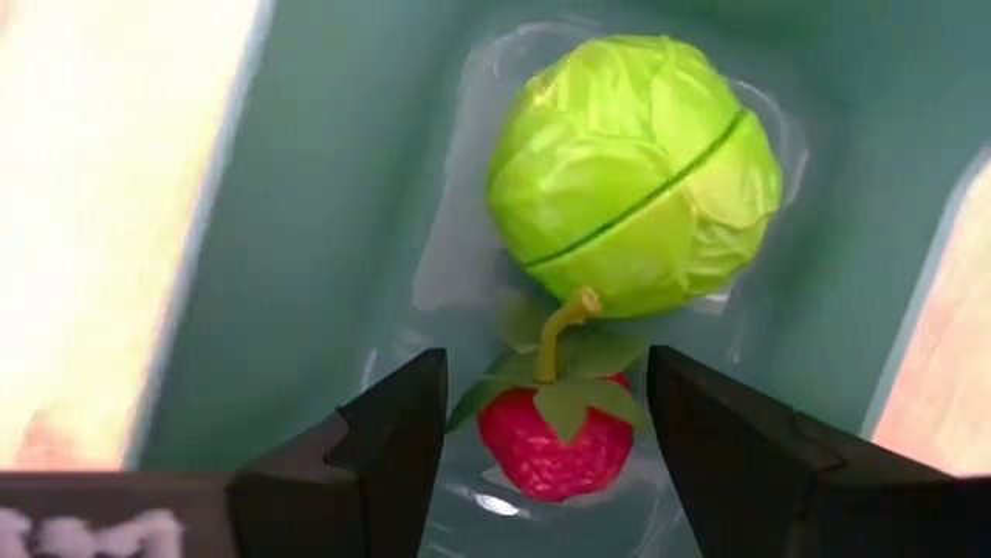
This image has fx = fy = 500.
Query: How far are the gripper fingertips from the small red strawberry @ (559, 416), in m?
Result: ~0.020 meters
